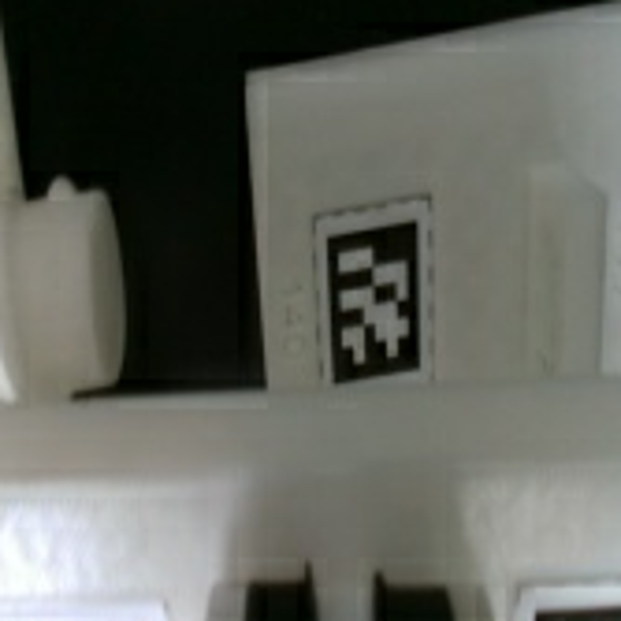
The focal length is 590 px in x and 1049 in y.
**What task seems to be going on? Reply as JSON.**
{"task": "unclear, possibly handling or assembling white parts"}

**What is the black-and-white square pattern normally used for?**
It is a marker that cameras detect to identify an object and track its position.

**How far does the spot at pixel (329,295) sit from pixel (444,91), in centimetres?**
My estimate is 3.4 cm.

**Looking at this photo, is pixel (410,232) or pixel (72,325) farther from where the picture was taken?**
My answer is pixel (410,232).

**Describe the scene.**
Several pale, plain-looking parts are seen up close against a black background. One flat part carries a black-and-white printed marker, and a rounded white piece with a small bump on top sits at the left. Two dark tips poke up at the bottom edge.

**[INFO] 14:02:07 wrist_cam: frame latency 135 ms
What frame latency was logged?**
135 ms

**Which of the spot at pixel (329,295) and the short white round peg at pixel (39,291) is at the greater distance from the camera?**
The spot at pixel (329,295) is further.

